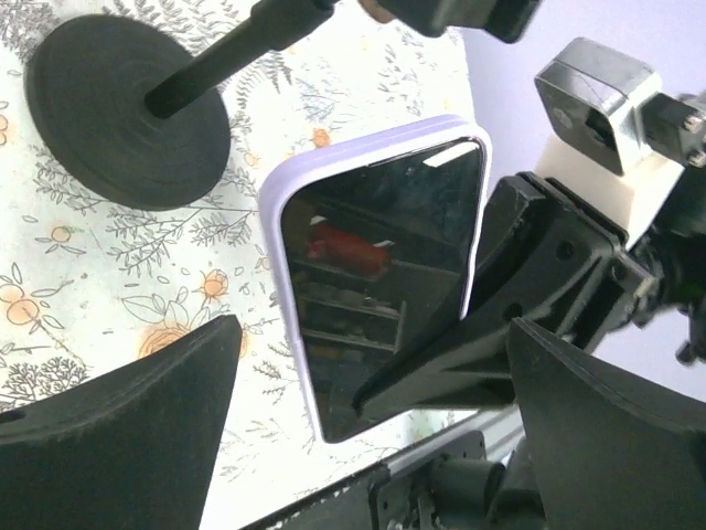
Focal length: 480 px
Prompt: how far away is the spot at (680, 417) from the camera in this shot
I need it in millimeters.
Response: About 70 mm.

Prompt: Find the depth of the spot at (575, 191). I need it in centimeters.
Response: Looks like 20.3 cm.

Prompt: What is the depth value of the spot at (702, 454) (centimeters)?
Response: 5.8 cm from the camera.

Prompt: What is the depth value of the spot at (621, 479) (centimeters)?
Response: Maybe 7.8 cm.

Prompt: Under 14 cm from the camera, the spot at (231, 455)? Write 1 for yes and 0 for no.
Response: 0

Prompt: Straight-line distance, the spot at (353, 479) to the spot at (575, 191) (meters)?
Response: About 0.285 m apart.

